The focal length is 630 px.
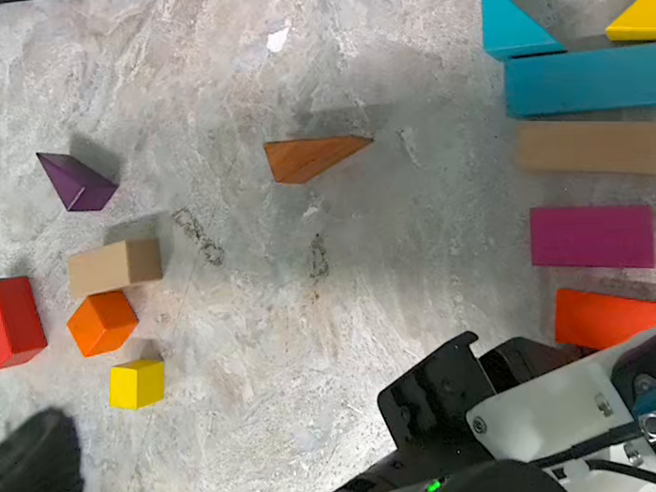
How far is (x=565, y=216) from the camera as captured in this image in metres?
0.320

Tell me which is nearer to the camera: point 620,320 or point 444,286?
point 620,320

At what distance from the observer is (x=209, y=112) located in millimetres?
445

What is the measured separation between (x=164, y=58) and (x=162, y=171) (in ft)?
0.258

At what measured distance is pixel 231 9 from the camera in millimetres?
435

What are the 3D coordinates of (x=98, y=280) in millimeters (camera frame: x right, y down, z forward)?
(-160, 18, 474)

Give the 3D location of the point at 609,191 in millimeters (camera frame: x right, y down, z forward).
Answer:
(147, -27, 318)

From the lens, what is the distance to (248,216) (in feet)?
1.409

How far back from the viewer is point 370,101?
38.3cm

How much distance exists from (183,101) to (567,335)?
0.296 meters

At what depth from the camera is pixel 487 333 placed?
35.1 cm

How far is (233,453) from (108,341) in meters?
0.119

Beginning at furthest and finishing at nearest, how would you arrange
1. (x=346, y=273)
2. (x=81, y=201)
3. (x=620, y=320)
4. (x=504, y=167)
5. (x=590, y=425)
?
(x=81, y=201), (x=346, y=273), (x=504, y=167), (x=620, y=320), (x=590, y=425)

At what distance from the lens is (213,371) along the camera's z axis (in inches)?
17.50

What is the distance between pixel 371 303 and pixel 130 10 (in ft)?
0.937

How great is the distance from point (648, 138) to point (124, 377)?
0.359 m

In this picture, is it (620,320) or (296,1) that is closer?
(620,320)

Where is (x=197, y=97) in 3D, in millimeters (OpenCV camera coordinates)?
(-91, -101, 450)

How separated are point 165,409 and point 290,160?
0.604 ft

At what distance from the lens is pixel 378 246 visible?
0.383 meters

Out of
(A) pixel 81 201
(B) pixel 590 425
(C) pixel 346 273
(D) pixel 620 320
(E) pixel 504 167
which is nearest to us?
(B) pixel 590 425

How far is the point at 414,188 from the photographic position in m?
0.370

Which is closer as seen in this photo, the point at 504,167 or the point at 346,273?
the point at 504,167
